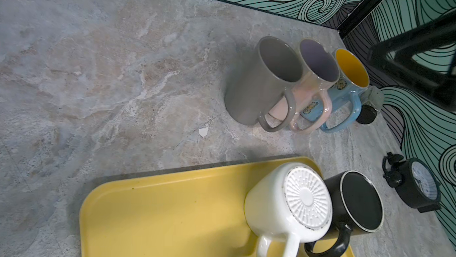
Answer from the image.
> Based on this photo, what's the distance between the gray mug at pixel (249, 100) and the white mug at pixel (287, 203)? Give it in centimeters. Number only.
16.3
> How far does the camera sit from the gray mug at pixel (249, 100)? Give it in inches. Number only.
13.7
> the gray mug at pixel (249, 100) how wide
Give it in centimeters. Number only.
8.6
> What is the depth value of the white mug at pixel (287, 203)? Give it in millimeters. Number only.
255
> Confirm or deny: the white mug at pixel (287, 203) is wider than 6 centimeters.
Yes
